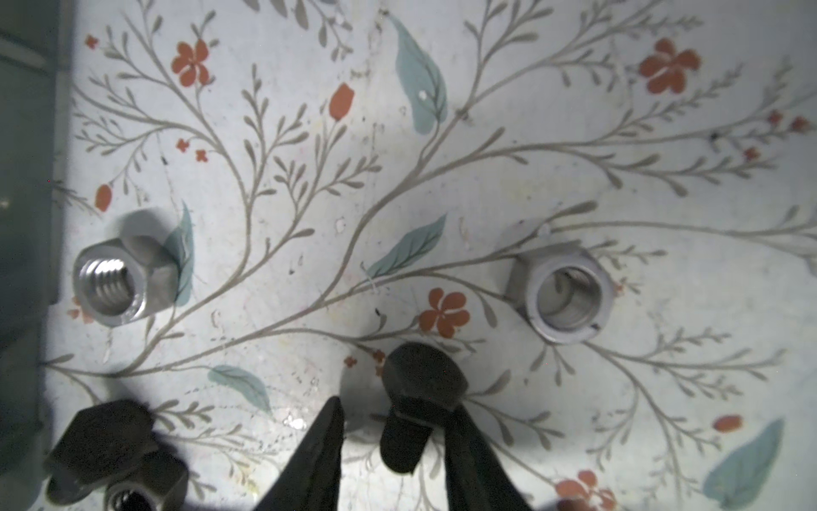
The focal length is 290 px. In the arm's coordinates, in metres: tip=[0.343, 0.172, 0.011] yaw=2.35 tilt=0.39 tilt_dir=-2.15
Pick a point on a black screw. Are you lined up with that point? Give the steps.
Black screw: pixel (422, 380)
Spot straight below the gripper: (390, 412)
Error right in the image ≈ 0.010 m
Error up in the image ≈ 0.018 m
Image right, in the arm's axes = (cos(yaw), sin(yaw)) = (cos(2.35), sin(2.35)) = (-0.703, 0.711)
Image up, in the arm's axes = (-sin(yaw), cos(yaw)) = (-0.711, -0.703)
Move = error right × image right + error up × image up = 0.010 × (-0.703, 0.711) + 0.018 × (-0.711, -0.703) = (-0.020, -0.006) m
Goal = tip + move = (0.343, 0.172) + (-0.020, -0.006) = (0.323, 0.166) m
Length of the move = √((-0.020)² + (-0.006)²) = 0.021 m
Lined up (within 0.02 m)? 0.021 ≥ 0.02, so no
